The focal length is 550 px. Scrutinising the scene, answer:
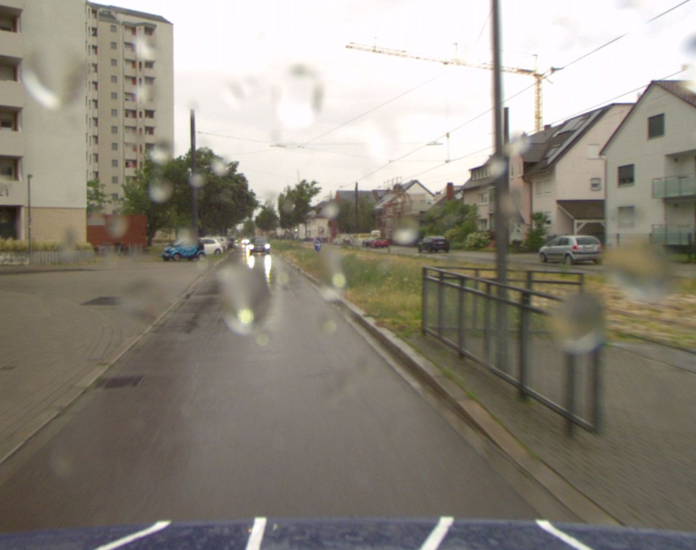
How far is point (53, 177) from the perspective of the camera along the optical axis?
2946 cm

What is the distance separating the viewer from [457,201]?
65366mm

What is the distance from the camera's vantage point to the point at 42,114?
1134 inches

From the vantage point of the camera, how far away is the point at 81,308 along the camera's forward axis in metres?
12.1

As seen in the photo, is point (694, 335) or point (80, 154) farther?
point (80, 154)

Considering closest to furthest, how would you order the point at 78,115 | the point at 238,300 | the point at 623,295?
the point at 238,300, the point at 623,295, the point at 78,115

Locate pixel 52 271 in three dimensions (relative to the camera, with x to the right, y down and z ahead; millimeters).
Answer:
(-13326, -112, 22753)

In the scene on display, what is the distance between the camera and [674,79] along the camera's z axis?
37.4 m

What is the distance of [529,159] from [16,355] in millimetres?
49975

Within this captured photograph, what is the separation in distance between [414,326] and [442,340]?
6.24 ft

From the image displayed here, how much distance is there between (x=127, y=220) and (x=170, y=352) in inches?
1933

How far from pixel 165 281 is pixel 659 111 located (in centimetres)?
3346

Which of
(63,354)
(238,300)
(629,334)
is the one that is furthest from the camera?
(238,300)

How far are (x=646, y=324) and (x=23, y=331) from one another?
1104 centimetres

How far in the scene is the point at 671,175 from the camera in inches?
1468

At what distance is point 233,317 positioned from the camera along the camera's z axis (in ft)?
36.5

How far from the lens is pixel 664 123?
123 feet

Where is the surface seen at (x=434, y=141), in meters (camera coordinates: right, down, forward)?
(6.18, -10.37, 43.62)

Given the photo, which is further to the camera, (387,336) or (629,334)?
(629,334)

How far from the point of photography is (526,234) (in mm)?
52617

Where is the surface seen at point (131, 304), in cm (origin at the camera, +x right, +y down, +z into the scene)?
(-551, 73, 1308)

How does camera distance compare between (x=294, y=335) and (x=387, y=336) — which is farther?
(x=294, y=335)

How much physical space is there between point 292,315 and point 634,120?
36802mm
